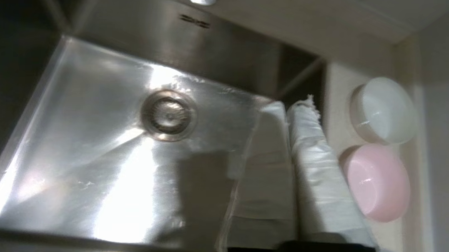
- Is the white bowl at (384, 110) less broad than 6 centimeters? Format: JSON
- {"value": false}
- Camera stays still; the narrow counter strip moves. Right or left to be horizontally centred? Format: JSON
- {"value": "left"}
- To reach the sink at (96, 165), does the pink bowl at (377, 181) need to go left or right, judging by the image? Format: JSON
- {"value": "left"}
